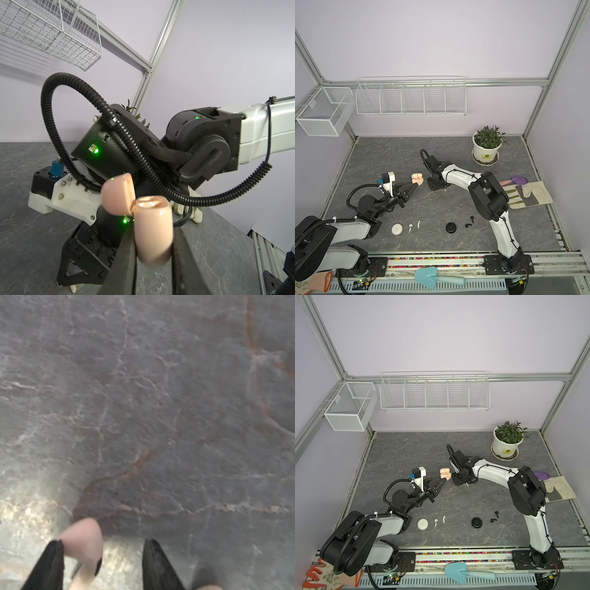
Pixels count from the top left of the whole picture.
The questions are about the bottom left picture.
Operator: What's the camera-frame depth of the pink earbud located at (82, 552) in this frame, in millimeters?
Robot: 103 mm
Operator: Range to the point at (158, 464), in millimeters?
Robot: 107 mm
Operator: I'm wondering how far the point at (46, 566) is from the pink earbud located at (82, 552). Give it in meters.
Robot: 0.023 m
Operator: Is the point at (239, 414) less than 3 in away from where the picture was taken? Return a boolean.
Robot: False
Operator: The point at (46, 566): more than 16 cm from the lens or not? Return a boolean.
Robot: False
